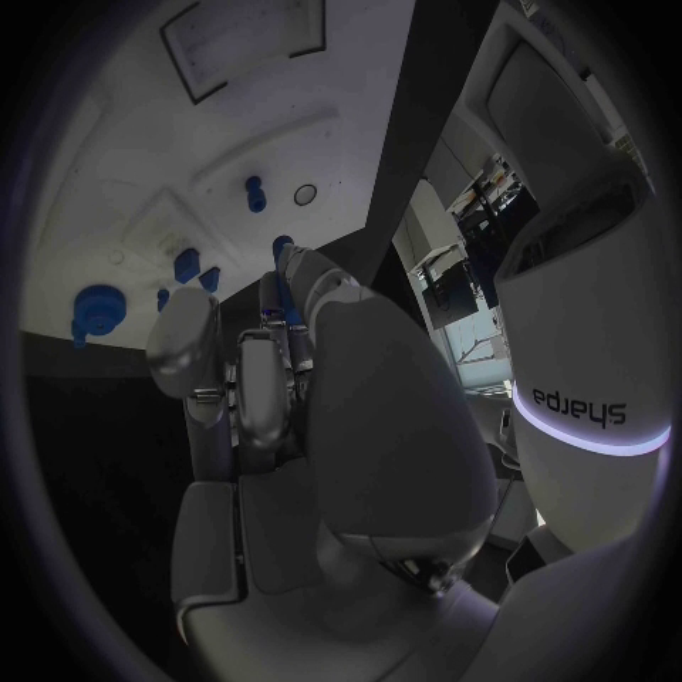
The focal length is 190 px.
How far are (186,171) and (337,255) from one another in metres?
0.25

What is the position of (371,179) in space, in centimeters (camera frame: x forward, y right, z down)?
(18.5, 4.0, -14.5)

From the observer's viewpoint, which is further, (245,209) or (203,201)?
(245,209)

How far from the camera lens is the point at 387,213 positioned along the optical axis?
0.27 m

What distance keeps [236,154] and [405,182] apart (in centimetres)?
21.0

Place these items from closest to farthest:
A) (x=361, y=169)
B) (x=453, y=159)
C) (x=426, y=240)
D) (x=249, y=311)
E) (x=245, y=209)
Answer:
(x=245, y=209)
(x=361, y=169)
(x=249, y=311)
(x=453, y=159)
(x=426, y=240)

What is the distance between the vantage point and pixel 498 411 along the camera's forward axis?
0.34 metres

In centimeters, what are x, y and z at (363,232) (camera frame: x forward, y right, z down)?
(28.5, 4.2, -13.8)

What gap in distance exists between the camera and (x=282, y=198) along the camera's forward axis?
0.15m

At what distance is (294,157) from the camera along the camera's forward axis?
4.64 inches

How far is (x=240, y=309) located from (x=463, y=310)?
5.721 feet

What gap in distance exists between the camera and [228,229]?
14.6cm

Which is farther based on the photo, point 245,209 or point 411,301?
point 411,301

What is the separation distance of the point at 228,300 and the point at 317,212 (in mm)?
166

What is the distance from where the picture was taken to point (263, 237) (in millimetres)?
183

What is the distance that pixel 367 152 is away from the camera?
148 millimetres

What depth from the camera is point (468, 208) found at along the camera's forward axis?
91.1 centimetres

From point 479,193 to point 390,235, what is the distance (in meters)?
0.92

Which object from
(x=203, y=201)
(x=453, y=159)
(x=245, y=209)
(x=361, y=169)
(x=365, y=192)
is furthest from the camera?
(x=453, y=159)

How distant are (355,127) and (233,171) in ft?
0.33

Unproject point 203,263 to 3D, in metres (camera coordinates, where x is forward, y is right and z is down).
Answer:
(0.160, -0.134, -0.062)

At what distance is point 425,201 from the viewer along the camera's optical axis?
126.0 cm

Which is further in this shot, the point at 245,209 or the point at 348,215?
the point at 348,215
